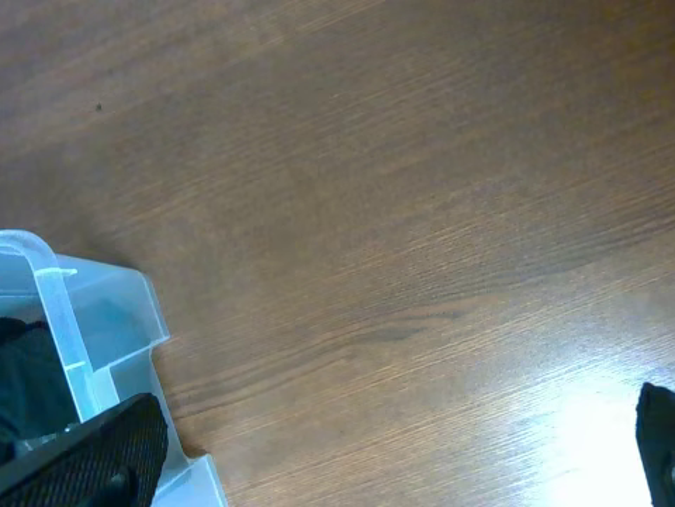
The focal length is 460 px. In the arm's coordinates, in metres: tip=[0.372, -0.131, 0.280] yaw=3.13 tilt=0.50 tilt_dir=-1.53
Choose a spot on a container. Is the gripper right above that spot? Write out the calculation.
Container: at (2, 275)
Spot straight below the gripper: (391, 318)
Gap right in the picture ≈ -0.267 m
Gap up in the picture ≈ 0.031 m
Picture right, in the arm's axes = (cos(yaw), sin(yaw)) = (cos(3.13), sin(3.13)) = (-1.000, 0.012)
Picture up, in the arm's axes = (-sin(yaw), cos(yaw)) = (-0.012, -1.000)
Move = gap right · picture right + gap up · picture up = -0.267 · (-1.000, 0.012) + 0.031 · (-0.012, -1.000) = (0.267, -0.034) m
Goal = tip + move = (0.372, -0.131) + (0.267, -0.034) = (0.639, -0.165) m
Distance to move = √(0.267² + (-0.034)²) = 0.269 m
Lined up (within 0.02 m)? 0.269 ≥ 0.02, so no
